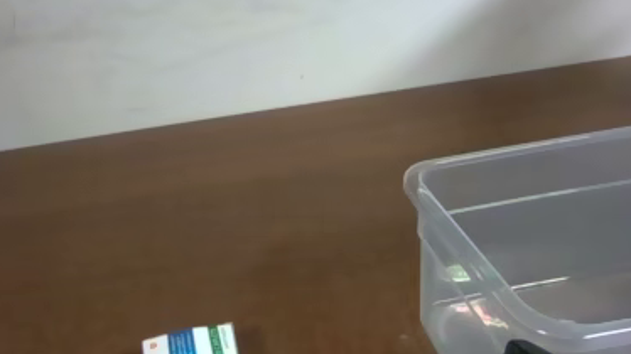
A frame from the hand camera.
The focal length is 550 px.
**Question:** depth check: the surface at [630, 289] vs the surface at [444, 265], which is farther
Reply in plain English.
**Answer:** Comparing the surface at [444, 265] and the surface at [630, 289], the more distant object is the surface at [630, 289].

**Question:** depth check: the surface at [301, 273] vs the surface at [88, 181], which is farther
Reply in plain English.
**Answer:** Comparing the surface at [88, 181] and the surface at [301, 273], the more distant object is the surface at [88, 181].

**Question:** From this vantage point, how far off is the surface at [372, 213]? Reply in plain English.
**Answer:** The range from the camera to the surface at [372, 213] is 44.1 centimetres.

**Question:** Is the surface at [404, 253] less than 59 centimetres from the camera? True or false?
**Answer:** True.

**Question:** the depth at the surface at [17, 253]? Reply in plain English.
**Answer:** The camera's distance to the surface at [17, 253] comes out to 40.3 centimetres.

